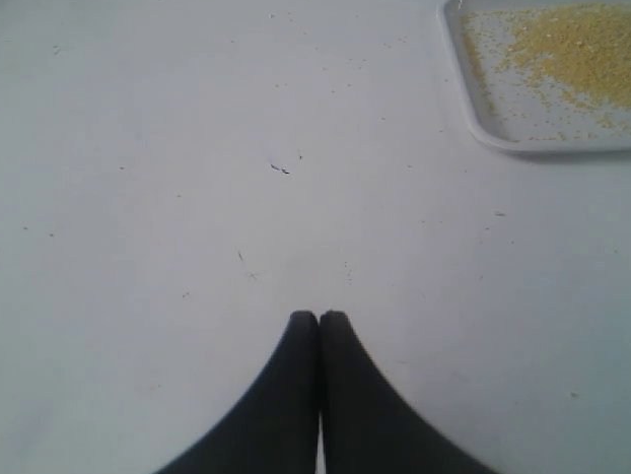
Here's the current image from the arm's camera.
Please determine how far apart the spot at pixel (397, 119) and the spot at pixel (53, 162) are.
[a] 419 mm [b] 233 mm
b
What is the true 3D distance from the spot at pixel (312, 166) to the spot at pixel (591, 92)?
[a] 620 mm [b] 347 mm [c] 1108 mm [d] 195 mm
d
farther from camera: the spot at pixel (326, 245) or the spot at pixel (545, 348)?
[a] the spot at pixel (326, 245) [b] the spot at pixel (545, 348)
a
